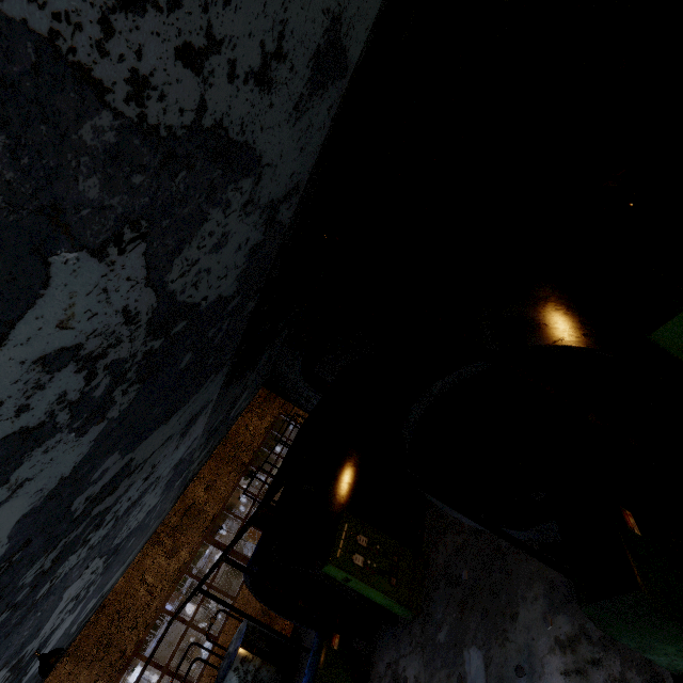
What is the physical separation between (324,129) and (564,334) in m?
4.59

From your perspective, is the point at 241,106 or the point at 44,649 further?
the point at 44,649

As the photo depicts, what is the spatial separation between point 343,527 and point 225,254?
7.03 metres

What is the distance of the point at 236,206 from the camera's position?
4105 millimetres

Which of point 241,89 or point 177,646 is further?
point 177,646

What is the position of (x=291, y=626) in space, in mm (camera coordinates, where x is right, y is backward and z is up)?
(-2042, -14055, -11749)

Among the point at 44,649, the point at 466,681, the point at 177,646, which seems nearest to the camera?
the point at 466,681

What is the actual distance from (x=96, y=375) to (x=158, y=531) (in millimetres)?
14184

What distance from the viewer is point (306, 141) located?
16.4 feet

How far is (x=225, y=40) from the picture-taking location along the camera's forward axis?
2.45m

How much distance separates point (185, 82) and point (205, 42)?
0.96 ft

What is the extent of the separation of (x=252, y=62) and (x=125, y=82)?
4.45 ft

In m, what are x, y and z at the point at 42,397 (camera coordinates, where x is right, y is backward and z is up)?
(-2.48, -2.82, -0.46)

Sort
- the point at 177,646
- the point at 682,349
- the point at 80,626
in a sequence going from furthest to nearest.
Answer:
the point at 177,646, the point at 80,626, the point at 682,349

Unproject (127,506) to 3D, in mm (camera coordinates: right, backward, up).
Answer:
(-4709, -7516, -3629)

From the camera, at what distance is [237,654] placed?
1126cm

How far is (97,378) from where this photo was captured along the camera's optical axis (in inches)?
135

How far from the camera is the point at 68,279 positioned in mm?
2373

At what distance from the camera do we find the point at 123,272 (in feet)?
9.42

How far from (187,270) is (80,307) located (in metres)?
1.38

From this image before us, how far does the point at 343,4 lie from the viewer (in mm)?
3711

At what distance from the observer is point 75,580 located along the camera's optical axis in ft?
23.0

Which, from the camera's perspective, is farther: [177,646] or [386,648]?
[177,646]
